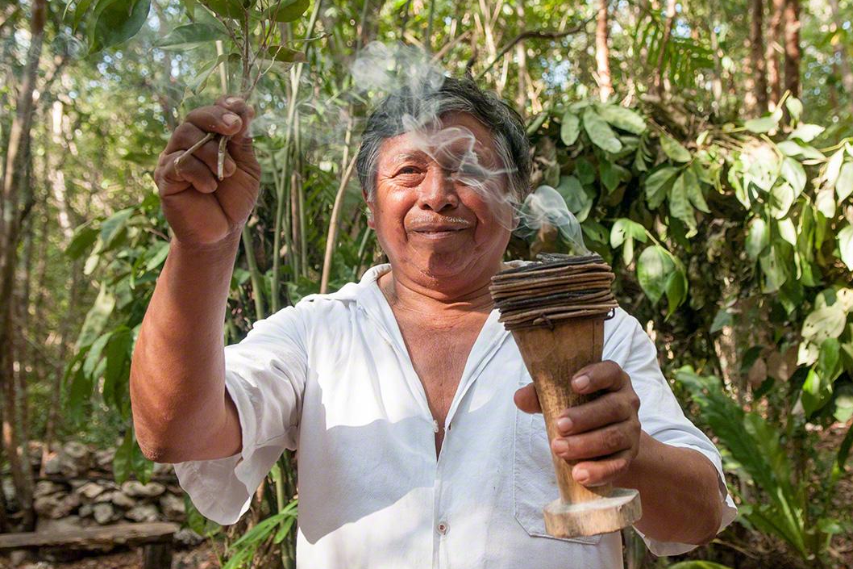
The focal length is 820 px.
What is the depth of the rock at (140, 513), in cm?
753.5
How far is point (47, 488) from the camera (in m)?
7.44
